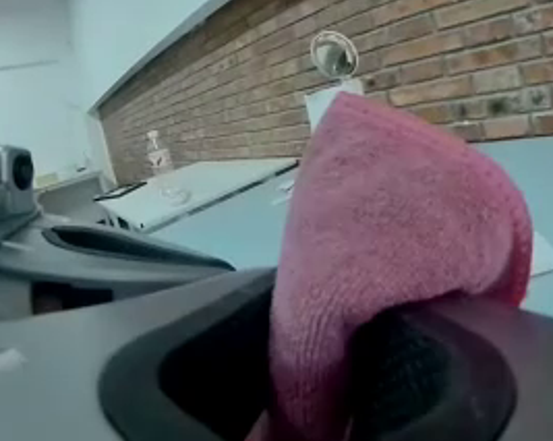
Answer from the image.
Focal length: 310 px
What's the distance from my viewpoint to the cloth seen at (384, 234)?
0.09 m
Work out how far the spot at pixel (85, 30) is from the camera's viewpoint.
2.41 m
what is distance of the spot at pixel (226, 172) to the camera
1.20 m
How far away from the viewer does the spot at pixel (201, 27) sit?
1.27 m
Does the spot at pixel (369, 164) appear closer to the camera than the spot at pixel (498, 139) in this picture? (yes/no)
yes
